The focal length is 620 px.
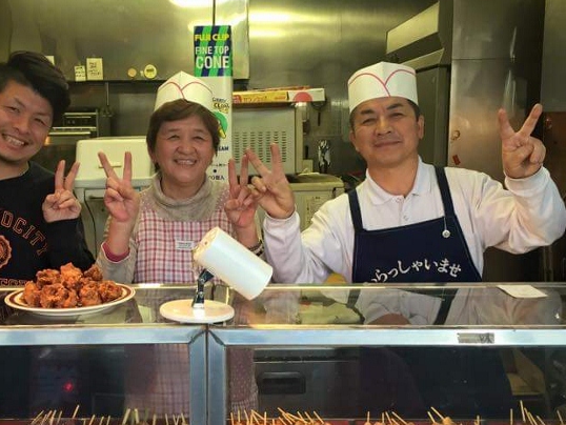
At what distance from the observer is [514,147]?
5.81 ft

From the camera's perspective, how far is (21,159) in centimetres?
199

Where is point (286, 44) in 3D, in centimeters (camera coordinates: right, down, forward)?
(3, -168, 633)

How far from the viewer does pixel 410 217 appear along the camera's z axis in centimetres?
217

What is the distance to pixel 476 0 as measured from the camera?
13.7 feet

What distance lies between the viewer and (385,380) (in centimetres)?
166

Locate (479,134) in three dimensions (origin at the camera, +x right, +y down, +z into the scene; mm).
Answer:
(1314, -525, 4344)

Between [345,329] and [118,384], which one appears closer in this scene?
[345,329]

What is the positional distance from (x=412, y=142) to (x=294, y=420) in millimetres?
1034

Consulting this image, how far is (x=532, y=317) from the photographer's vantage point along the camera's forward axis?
135 cm

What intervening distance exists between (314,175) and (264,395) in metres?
3.37

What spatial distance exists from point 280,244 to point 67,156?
14.3 ft

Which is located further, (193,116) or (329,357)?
(193,116)

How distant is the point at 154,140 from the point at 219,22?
373cm

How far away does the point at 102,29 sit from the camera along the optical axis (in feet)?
18.0

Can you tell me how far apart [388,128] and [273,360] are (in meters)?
0.95

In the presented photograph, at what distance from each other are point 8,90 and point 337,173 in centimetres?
471

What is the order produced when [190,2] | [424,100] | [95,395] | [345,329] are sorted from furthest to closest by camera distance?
1. [190,2]
2. [424,100]
3. [95,395]
4. [345,329]

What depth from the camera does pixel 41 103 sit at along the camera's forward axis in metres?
2.01

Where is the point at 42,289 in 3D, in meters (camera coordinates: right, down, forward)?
(-0.54, 0.17, 1.36)

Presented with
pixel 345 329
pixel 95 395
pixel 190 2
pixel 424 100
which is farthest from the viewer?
pixel 190 2

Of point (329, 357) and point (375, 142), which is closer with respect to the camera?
point (329, 357)

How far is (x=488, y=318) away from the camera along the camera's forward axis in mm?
1327
